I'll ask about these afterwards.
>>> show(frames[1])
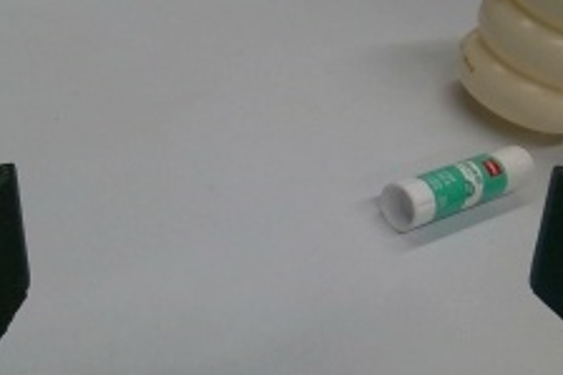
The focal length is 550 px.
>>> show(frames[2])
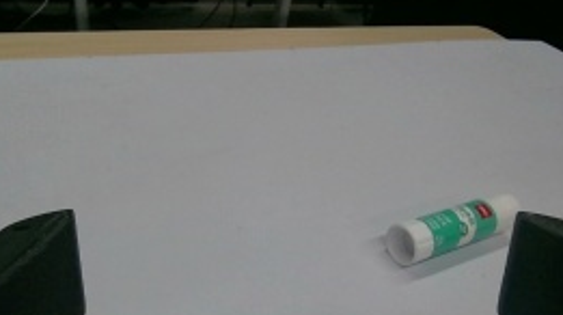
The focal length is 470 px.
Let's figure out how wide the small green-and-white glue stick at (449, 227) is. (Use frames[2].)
1.0 inches
